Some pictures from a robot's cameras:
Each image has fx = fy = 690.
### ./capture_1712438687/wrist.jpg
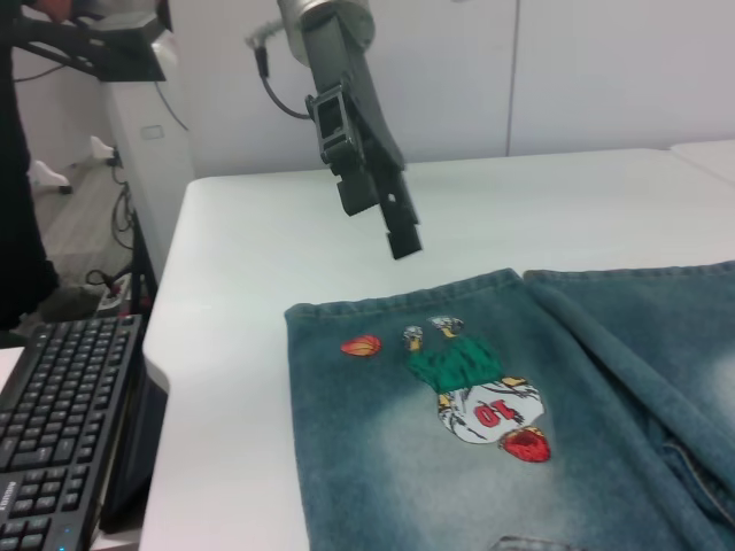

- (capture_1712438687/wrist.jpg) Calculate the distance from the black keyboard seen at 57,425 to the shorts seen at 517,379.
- About 46.2 cm.
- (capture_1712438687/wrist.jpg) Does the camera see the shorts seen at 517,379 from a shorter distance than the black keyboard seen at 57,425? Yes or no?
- Yes.
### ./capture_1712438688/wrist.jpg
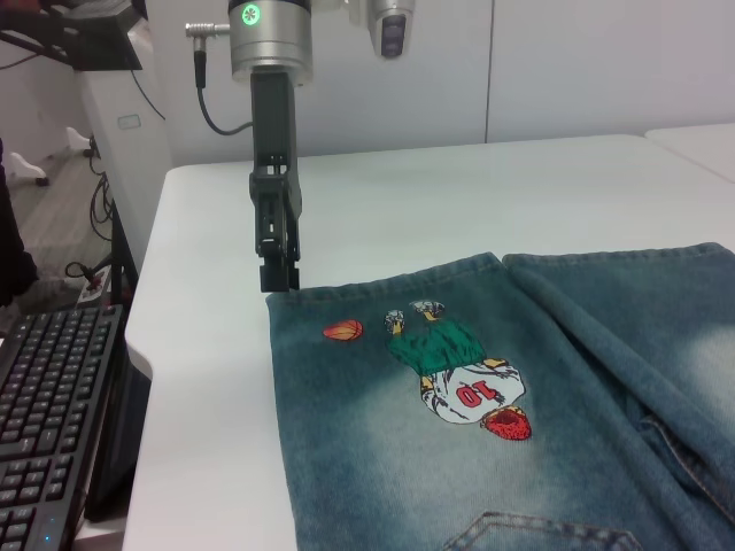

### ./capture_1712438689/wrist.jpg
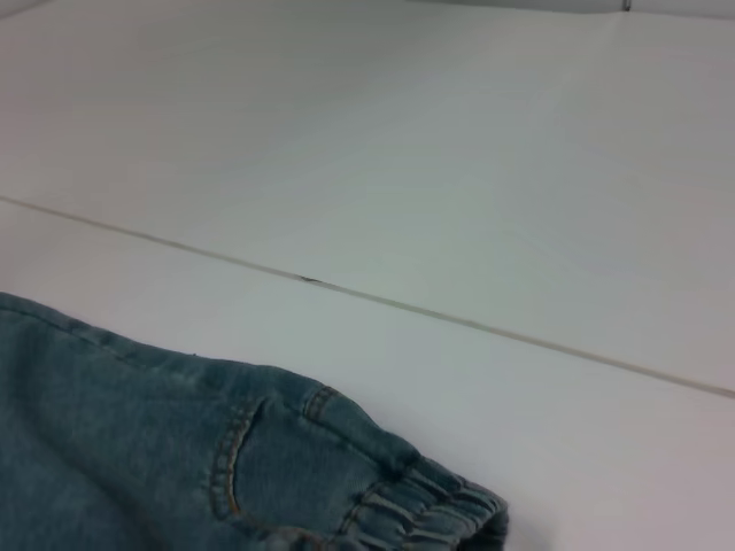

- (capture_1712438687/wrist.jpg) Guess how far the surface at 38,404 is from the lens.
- About 71.4 cm.
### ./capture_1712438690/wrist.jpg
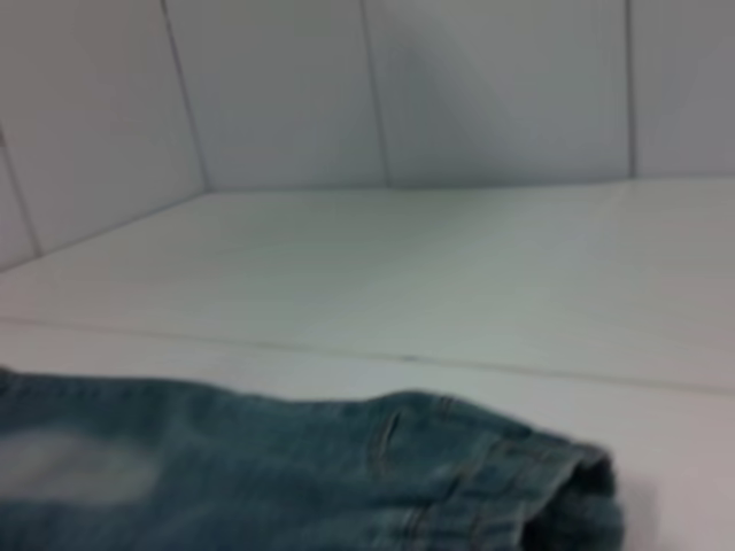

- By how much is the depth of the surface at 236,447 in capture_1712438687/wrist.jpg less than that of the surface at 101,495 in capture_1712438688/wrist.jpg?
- 21.9 cm.
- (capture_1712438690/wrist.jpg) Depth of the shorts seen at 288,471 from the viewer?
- About 40.0 cm.
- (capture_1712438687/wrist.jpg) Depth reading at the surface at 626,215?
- About 69.1 cm.
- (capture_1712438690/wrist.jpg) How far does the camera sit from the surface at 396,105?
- About 112.7 cm.
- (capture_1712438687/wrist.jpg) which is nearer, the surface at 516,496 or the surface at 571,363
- The surface at 516,496.
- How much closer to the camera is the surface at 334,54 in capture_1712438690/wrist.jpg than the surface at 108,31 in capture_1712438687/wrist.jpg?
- 18.5 cm.
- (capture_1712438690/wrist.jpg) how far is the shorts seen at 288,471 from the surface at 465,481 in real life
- About 12.1 cm.
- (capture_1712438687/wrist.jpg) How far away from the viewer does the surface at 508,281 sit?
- About 56.7 cm.
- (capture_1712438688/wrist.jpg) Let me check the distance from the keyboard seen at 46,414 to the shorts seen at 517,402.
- About 48.1 cm.
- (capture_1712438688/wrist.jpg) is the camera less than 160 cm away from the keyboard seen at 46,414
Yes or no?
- Yes.
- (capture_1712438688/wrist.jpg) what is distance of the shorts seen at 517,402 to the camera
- About 41.2 cm.
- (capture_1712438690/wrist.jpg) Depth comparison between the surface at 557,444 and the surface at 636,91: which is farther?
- The surface at 636,91.
